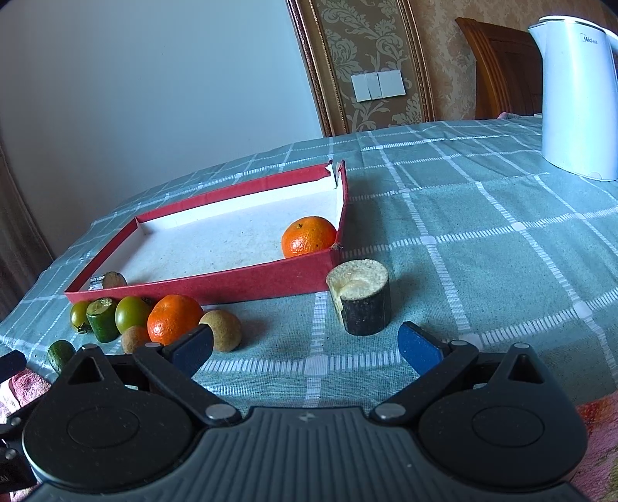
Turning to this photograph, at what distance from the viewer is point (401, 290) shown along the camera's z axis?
0.600 feet

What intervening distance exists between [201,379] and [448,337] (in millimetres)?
148

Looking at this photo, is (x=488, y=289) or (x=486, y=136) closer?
(x=488, y=289)

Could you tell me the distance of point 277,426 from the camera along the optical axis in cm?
5.1

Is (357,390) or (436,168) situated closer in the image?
(357,390)

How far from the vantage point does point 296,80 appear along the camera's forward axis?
0.765 meters

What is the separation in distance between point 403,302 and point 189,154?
2.897 ft

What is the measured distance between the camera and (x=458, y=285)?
17.2 centimetres

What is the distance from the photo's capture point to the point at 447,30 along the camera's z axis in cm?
70.8

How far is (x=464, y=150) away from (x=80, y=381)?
1.608 ft

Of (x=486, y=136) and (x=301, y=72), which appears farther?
(x=301, y=72)

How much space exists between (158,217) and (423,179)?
36.7cm

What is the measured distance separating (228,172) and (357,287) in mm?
515

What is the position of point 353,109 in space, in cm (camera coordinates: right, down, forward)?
(14.5, -45.0, 78.7)

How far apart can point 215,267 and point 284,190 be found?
5.39 inches

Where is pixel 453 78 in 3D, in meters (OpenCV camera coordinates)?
(0.543, -0.658, 0.810)

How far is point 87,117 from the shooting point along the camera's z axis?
2.305ft

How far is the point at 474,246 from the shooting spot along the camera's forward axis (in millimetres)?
198

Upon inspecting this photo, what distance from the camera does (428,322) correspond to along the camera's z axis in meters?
0.155

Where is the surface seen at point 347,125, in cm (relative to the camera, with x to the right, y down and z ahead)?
(12.7, -40.3, 81.0)

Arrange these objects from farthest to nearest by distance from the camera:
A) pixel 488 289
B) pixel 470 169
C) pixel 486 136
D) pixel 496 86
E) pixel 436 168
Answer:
pixel 496 86 > pixel 486 136 > pixel 436 168 > pixel 470 169 > pixel 488 289

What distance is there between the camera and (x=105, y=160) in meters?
0.794

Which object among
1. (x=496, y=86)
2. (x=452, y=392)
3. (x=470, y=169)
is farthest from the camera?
(x=496, y=86)
